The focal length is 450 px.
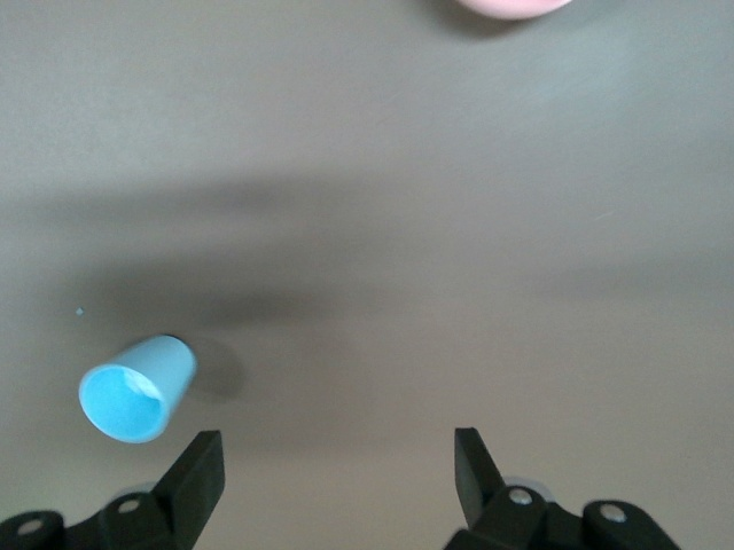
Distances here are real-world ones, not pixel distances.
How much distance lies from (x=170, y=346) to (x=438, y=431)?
0.281m

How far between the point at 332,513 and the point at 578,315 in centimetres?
34.7

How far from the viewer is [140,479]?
0.508 m

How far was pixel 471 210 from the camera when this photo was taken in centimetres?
38.4

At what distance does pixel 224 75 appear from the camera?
0.366 meters

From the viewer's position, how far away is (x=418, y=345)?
429mm

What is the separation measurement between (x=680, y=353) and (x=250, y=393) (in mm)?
420

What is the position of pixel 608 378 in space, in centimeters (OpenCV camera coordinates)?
(22.9, 9.8, 42.4)

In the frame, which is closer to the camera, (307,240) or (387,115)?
(387,115)

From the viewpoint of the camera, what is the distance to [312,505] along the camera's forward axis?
503 mm

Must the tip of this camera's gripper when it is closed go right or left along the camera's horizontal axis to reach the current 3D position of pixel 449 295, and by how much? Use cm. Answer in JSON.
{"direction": "right", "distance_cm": 8.4}

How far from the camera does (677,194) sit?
366mm

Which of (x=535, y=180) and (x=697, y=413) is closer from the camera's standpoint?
(x=535, y=180)

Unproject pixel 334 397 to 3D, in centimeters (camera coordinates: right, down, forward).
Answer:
(-3.6, 12.3, 45.5)

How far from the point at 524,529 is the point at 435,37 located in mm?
349

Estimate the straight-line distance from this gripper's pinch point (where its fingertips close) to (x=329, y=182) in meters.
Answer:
0.266

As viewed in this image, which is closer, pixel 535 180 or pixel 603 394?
pixel 535 180

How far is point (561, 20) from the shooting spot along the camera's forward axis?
1.096 ft

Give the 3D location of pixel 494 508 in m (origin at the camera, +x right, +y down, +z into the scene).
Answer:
(0.029, 0.054, 0.103)

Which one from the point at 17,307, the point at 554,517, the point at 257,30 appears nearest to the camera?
the point at 554,517

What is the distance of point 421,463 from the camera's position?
0.472 metres

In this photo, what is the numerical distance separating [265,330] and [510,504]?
0.360 meters

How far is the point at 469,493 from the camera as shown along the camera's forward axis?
0.419 ft

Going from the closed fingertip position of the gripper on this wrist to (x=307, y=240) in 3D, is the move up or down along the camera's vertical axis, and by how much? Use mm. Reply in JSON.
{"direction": "up", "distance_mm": 93}

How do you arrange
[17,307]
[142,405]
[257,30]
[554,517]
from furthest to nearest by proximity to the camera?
[17,307] → [142,405] → [257,30] → [554,517]

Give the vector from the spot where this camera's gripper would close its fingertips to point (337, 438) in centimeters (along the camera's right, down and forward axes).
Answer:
(-2.3, 11.2, 30.7)

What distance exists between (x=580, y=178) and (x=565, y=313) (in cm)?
12.2
